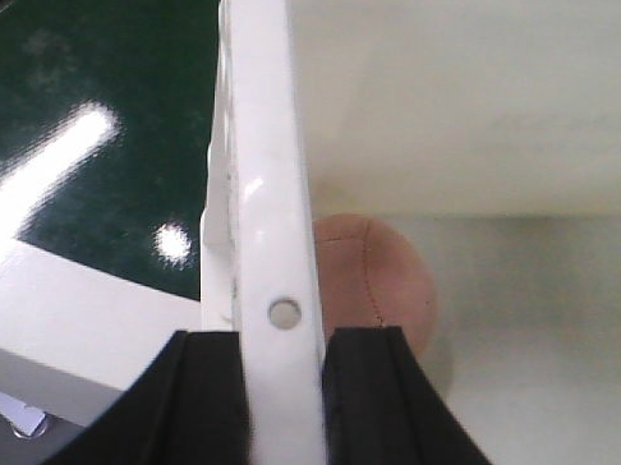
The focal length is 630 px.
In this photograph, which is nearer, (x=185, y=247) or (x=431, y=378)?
(x=431, y=378)

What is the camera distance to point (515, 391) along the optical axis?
0.361 metres

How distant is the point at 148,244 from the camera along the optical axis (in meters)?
0.417

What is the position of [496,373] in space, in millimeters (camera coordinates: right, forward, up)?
(104, 364, -79)

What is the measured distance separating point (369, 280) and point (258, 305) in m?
0.204

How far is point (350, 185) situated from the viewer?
347 millimetres

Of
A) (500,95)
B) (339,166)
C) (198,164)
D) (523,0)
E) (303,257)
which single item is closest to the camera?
(303,257)

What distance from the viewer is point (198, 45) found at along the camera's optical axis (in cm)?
51.4

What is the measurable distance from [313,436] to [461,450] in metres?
0.024

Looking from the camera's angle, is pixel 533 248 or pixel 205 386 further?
pixel 533 248

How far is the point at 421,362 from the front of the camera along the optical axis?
1.175 feet

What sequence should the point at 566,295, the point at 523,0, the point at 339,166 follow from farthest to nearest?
the point at 566,295 → the point at 339,166 → the point at 523,0

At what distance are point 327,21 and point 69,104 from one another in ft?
1.030

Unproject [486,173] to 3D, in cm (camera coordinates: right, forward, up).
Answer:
(9.5, 34.9, 3.2)

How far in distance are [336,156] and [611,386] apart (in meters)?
0.210

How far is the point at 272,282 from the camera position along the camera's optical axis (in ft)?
0.362

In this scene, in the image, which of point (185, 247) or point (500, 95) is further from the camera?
point (185, 247)

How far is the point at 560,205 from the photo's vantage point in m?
0.401

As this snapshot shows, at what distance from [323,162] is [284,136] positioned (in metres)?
0.192

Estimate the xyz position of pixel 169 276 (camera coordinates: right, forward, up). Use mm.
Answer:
(-91, 406, -28)

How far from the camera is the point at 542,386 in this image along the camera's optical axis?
36.6 centimetres

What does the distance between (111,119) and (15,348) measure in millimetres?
202

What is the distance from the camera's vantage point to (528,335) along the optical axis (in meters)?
0.381
